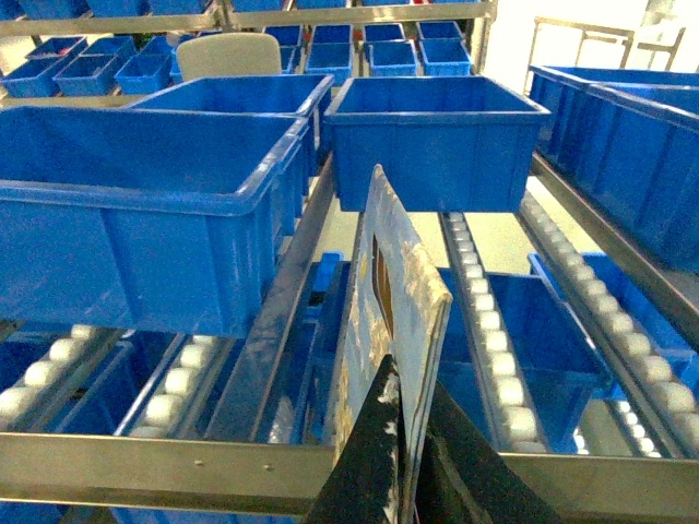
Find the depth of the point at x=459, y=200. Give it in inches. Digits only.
30.2
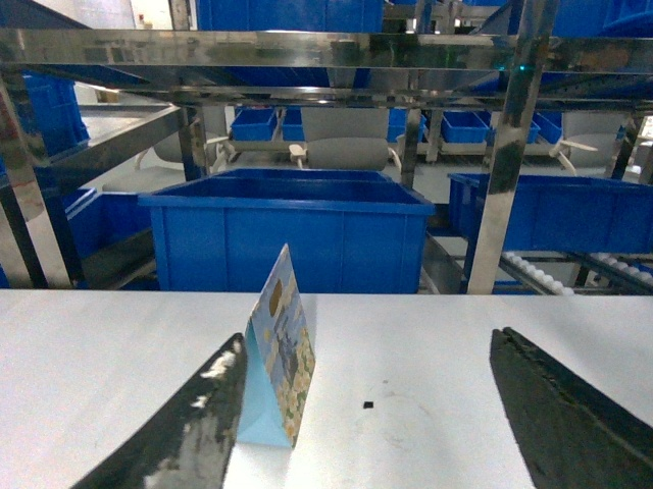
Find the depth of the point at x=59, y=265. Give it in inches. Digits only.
24.1
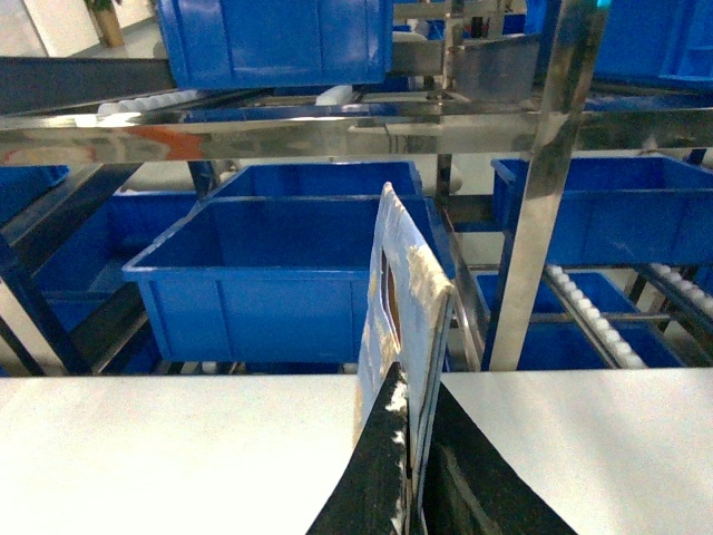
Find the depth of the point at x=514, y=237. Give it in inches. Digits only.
18.7
